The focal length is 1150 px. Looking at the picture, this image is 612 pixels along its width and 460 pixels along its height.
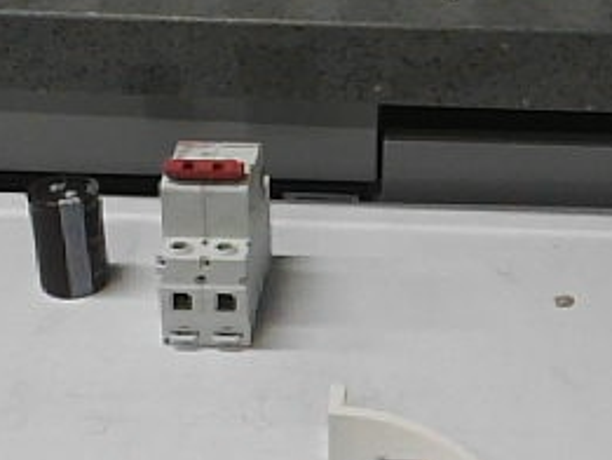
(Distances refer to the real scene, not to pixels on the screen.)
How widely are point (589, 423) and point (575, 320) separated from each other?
0.069 meters

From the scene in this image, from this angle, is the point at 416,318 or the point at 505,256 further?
the point at 505,256

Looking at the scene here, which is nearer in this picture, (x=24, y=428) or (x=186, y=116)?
(x=24, y=428)

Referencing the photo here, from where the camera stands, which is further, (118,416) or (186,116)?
(186,116)

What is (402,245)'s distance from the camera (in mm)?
535

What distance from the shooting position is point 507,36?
522 millimetres

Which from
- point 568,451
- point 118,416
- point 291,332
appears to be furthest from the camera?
point 291,332

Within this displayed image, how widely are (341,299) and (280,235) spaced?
64 mm

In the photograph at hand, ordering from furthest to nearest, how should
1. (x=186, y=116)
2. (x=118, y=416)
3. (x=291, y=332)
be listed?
(x=186, y=116), (x=291, y=332), (x=118, y=416)

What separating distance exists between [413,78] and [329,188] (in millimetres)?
78

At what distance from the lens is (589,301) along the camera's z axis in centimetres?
48.8

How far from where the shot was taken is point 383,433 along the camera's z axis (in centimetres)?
38.8

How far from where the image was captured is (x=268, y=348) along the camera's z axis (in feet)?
1.520

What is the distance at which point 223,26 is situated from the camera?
1.754ft

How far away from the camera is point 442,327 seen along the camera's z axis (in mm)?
474

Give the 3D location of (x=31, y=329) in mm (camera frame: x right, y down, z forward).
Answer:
(-112, 41, 479)

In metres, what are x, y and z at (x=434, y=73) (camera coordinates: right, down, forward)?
(0.060, -0.072, 0.534)

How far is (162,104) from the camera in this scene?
56.6 cm

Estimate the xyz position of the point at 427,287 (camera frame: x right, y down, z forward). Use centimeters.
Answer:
(5.3, 2.5, 50.3)

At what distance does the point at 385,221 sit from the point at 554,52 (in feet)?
0.368

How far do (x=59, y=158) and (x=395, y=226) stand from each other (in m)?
0.175

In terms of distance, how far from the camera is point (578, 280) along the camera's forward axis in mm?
504

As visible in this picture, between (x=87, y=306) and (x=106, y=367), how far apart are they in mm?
48
